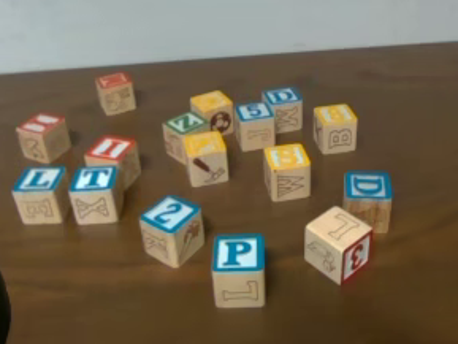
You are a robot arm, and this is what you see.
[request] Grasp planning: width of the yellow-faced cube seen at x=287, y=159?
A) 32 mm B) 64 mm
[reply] A
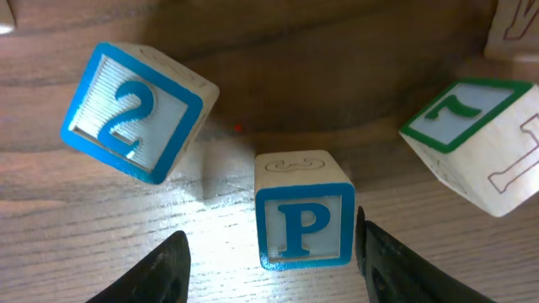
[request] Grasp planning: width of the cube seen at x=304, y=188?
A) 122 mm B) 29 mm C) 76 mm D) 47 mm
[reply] B
